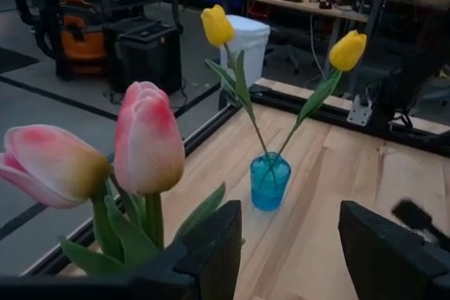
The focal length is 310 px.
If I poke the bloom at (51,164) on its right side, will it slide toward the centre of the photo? no
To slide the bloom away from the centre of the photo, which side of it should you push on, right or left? right
